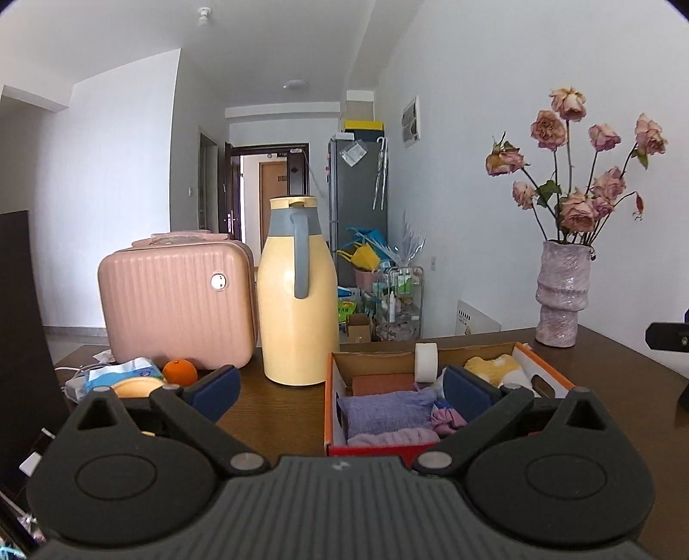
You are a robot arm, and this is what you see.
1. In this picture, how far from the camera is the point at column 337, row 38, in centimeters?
approximately 225.6 cm
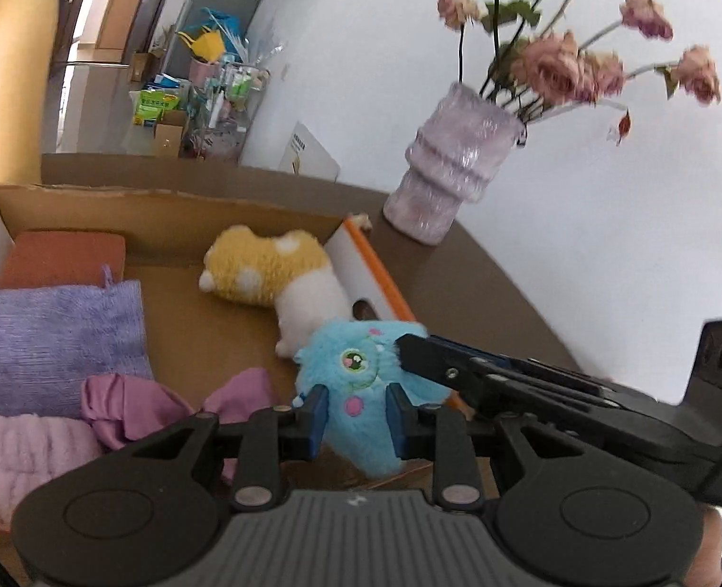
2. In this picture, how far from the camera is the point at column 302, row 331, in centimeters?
approximately 24.0 cm
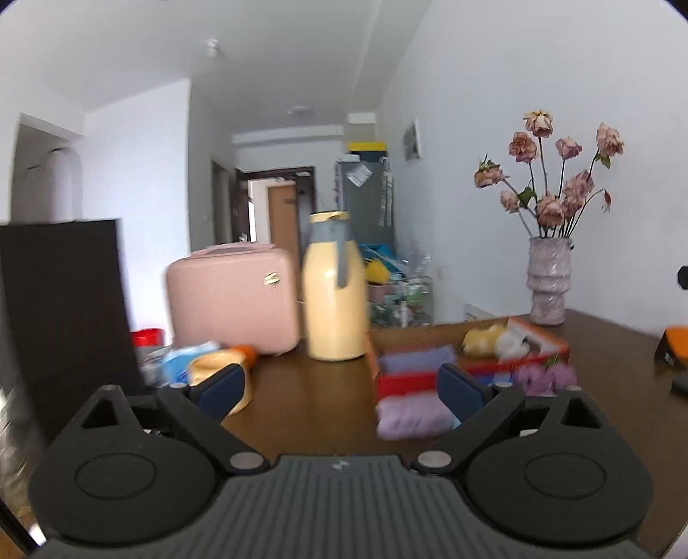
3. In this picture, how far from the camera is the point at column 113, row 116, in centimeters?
approximately 234.1 cm
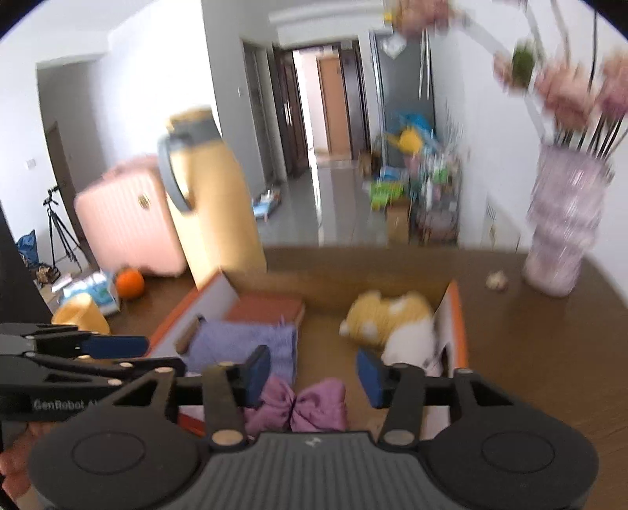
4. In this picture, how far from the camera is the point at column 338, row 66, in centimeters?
approximately 368.9 cm
